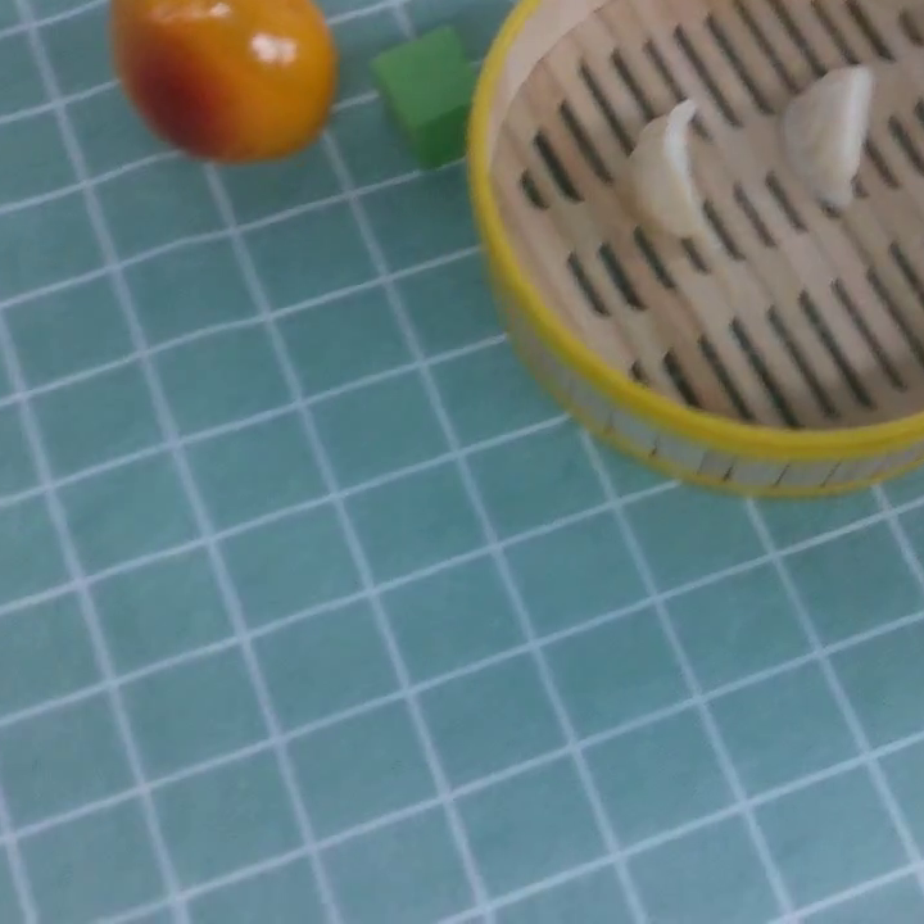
Let me know the depth of the small green cube. Give it in cm. -> 45.2
The white dumpling at <827, 113> — depth in cm? -> 44.6
how long the white dumpling at <827, 113> is in cm? -> 4.9
